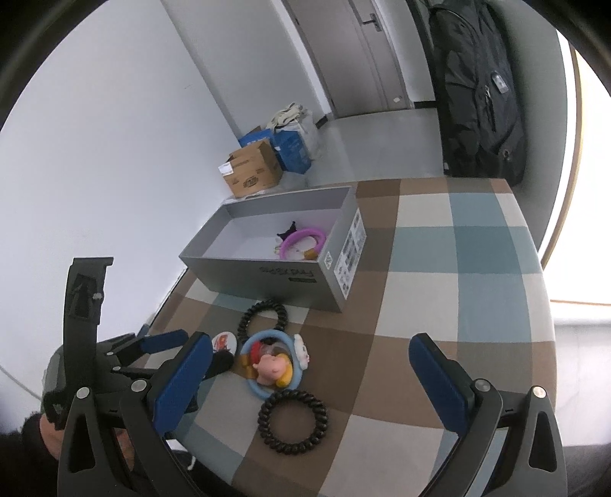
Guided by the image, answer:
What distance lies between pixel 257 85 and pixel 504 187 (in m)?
1.76

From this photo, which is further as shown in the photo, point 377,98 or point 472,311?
point 377,98

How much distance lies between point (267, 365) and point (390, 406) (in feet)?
0.29

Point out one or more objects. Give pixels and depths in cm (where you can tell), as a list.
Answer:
- purple ring [301, 235]
- black bag [481, 88]
- grey box [260, 275]: 19.3 cm
- round white badge [224, 341]: 20.7 cm
- black spiral hair tie [264, 303]

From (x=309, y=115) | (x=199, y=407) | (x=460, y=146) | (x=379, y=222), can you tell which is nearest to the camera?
(x=199, y=407)

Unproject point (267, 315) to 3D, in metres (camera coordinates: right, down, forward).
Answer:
(-0.042, 0.047, 0.220)

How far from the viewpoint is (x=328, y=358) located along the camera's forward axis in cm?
16.9

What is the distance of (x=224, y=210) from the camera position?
292mm

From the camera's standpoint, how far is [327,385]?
0.15 meters

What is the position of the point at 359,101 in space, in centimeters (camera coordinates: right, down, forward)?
(49.1, -169.5, 195.7)

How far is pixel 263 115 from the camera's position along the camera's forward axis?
1416 millimetres

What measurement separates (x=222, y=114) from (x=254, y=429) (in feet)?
4.81

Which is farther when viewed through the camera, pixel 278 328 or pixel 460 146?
pixel 460 146

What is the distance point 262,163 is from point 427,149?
965mm

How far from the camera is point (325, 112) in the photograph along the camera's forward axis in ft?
7.12

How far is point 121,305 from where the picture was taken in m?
0.76

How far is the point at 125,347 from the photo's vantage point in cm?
15.8

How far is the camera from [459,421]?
53mm
